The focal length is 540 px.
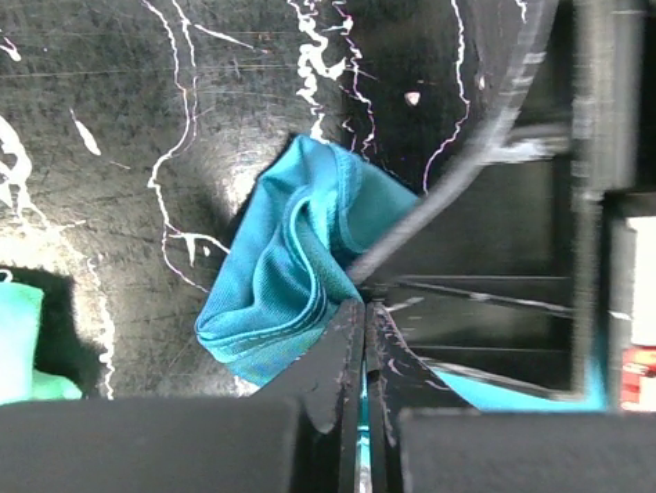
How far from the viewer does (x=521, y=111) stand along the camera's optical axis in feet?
0.364

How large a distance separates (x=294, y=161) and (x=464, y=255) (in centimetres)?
6.7

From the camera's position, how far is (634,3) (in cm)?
8.8

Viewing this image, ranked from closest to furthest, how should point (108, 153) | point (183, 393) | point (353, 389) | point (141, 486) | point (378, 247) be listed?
point (141, 486) < point (353, 389) < point (378, 247) < point (108, 153) < point (183, 393)

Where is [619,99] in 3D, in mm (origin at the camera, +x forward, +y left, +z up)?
(93, -53, 27)

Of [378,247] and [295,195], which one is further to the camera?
[295,195]

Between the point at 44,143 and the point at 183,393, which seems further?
the point at 183,393

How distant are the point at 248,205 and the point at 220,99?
33 mm

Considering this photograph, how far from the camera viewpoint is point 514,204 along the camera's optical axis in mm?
121

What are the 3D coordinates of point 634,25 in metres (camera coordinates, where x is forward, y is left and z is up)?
(0.089, -0.053, 0.039)

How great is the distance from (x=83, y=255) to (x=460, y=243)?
10.9cm

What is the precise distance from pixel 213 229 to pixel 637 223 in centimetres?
12.0

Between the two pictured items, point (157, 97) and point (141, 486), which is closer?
point (141, 486)

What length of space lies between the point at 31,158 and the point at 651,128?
15.6cm

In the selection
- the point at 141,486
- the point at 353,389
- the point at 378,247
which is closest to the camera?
the point at 141,486

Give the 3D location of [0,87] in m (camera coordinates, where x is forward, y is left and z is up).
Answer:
(0.153, 0.088, 0.043)

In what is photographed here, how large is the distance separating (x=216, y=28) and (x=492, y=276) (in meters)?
0.109

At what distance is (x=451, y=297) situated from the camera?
135 mm

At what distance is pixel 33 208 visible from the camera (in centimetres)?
15.9

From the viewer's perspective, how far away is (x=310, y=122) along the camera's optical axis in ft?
0.576

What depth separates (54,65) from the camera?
155mm

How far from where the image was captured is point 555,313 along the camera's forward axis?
12.2 centimetres

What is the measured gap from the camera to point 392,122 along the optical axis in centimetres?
18.3
